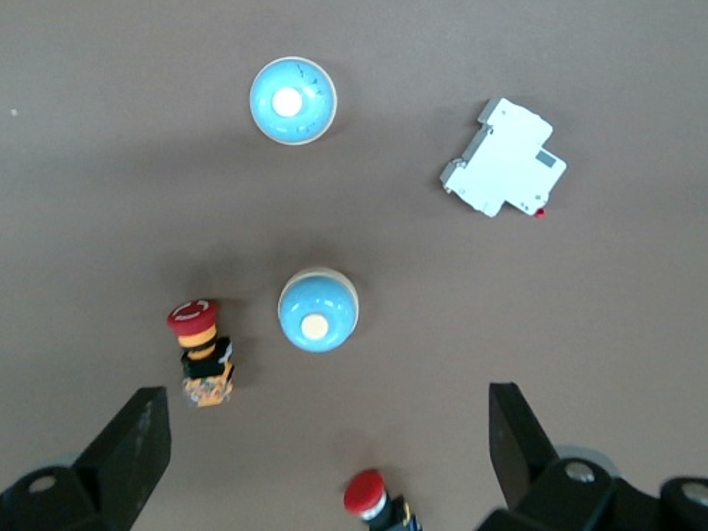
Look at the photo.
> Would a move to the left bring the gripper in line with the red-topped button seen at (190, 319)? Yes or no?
yes
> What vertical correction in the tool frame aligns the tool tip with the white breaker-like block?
Target offset 5.5 centimeters up.
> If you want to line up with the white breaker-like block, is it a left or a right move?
Easy: right.
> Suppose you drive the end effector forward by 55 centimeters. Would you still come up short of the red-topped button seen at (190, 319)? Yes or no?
no
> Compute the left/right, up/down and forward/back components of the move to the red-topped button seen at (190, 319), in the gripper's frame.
You'd move 11.8 centimeters left, 6.2 centimeters down and 24.2 centimeters forward.
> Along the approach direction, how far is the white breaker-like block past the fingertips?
22.5 centimeters more.
